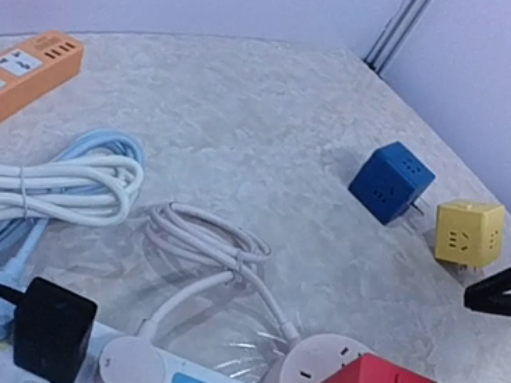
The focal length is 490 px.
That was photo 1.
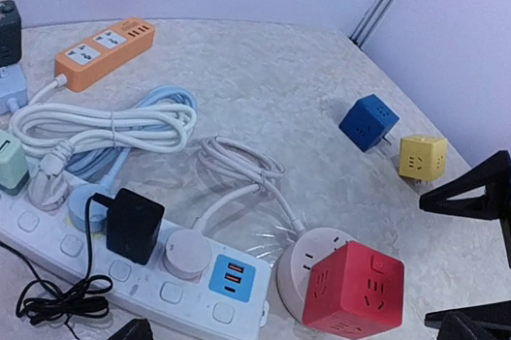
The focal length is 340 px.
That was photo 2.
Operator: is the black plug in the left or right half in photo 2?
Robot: left
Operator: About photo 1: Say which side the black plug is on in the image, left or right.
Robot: left
